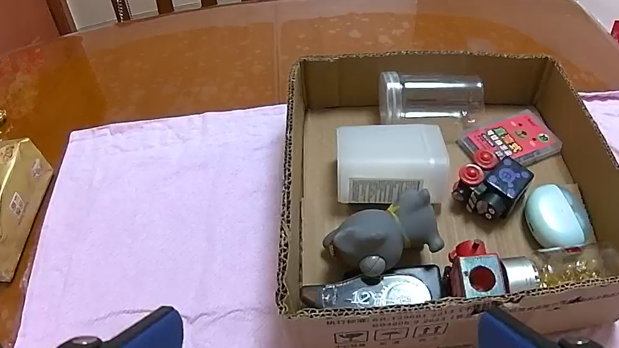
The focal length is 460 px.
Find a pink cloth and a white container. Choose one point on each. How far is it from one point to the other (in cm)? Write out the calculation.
Pink cloth: at (159, 213), depth ≈ 38.1 cm
White container: at (382, 163), depth ≈ 32.7 cm
Offset in the image plane ≈ 19.0 cm
Depth offset = 38.1 - 32.7 = 5.4 cm
Straight-line distance = √(offset in the image plane² + depth offset²) = √(19.0² + 5.4²) = 19.8 cm
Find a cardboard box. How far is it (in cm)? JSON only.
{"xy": [330, 91], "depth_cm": 42.0}
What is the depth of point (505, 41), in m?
0.536
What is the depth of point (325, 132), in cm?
41.6
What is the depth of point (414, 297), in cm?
28.5
